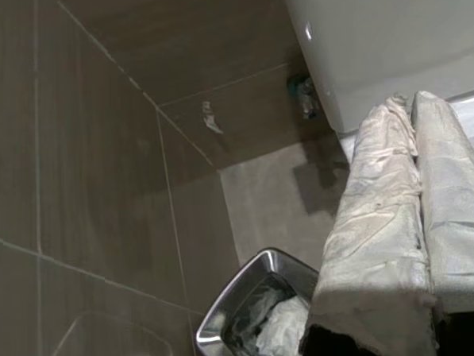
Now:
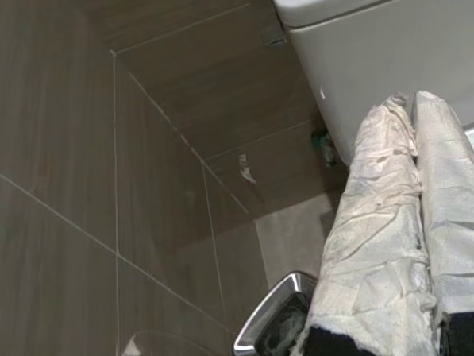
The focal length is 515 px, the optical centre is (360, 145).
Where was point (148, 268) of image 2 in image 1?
[86, 262]
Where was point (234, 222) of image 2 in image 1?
[195, 176]
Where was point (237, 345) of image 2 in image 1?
[200, 335]
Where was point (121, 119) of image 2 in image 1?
[45, 66]
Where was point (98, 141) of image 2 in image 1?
[10, 100]
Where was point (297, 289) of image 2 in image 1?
[273, 269]
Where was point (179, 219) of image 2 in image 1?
[128, 187]
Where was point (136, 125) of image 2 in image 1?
[69, 71]
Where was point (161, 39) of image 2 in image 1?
out of view
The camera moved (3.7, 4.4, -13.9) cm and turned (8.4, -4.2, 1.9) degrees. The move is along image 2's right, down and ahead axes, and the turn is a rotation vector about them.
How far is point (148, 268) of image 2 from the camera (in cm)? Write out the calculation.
In image 1: (86, 262)
Lens distortion: small
With the camera's turn undone = (86, 262) rotated by (-8.4, 4.2, -1.9) degrees = (127, 348)
Parallax in y = 348 − 268 = 80 px
Pixels from centre = 348 − 145 = 203 px
Depth = (focal length × move down − pixels from centre × move ahead) ÷ parallax = (515 × 4.4 − 203 × (-13.9)) ÷ 80 = (2266 − (-2821.7)) ÷ 80 = 5087.7 ÷ 80 = 63.6 cm
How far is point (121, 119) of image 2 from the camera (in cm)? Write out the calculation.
In image 1: (45, 66)
Lens distortion: small
With the camera's turn undone = (45, 66) rotated by (-8.4, 4.2, -1.9) degrees = (96, 153)
Parallax in y = 153 − 119 = 34 px
Pixels from centre = 153 − 145 = 8 px
Depth = (focal length × move down − pixels from centre × move ahead) ÷ parallax = (515 × 4.4 − 8 × (-13.9)) ÷ 34 = (2266 − (-111.2)) ÷ 34 = 2377.2 ÷ 34 = 69.9 cm
